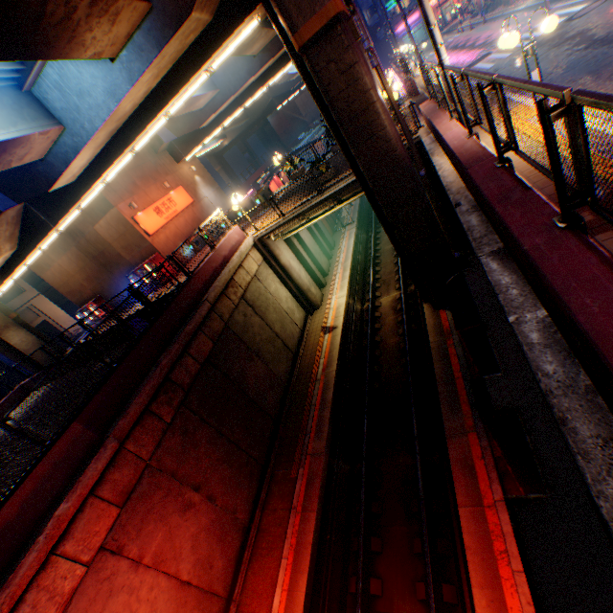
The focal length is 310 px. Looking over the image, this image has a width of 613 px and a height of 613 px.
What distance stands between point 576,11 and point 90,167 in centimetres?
2297

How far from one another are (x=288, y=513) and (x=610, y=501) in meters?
10.7

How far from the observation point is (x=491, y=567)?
271 inches

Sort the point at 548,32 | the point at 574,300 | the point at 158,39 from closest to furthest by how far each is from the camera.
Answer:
the point at 574,300, the point at 548,32, the point at 158,39

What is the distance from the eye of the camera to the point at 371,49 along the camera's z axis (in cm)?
980

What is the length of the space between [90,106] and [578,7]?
21.5 metres

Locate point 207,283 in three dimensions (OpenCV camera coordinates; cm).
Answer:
(-441, -100, 1365)

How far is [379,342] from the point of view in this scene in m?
16.2

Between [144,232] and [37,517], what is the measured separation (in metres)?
18.5

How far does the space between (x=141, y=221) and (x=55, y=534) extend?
1928 centimetres

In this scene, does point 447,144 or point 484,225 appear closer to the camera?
point 484,225

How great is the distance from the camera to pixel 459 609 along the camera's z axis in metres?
7.55

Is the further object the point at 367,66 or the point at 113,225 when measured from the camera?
the point at 113,225

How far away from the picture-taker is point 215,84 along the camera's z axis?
21.4 m

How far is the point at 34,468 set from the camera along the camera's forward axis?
708 cm

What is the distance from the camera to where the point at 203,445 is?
10.6 meters

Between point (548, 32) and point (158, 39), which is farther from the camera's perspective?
point (158, 39)

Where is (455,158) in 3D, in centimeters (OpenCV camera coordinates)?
(312, -310, 641)

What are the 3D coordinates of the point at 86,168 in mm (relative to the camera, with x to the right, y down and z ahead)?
(-9570, -6026, 13344)

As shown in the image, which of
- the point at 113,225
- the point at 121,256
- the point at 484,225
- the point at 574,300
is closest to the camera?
the point at 574,300

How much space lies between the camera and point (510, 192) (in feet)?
14.2

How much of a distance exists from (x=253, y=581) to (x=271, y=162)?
5606cm

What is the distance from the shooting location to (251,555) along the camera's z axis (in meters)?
10.4
